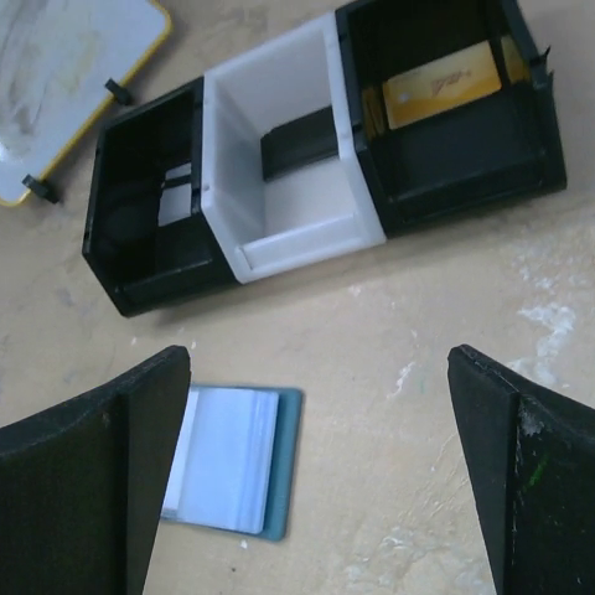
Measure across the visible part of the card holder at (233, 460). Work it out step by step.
Physical size ≈ 10.0 cm
Opposite edges: (222, 529), (249, 387)
Size in pixels = √((249 - 222)² + (529 - 387)²) = 145 px
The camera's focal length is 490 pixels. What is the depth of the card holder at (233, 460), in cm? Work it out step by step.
Distance from the camera = focal length × physical size / size in pixels = 490 × 10.0 / 145 = 33.8 cm
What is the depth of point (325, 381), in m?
0.35
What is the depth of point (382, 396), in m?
0.33
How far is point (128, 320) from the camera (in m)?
0.46
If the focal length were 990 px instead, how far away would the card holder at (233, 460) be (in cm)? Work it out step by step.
Distance from the camera = focal length × physical size / size in pixels = 990 × 10.0 / 145 = 68.3 cm
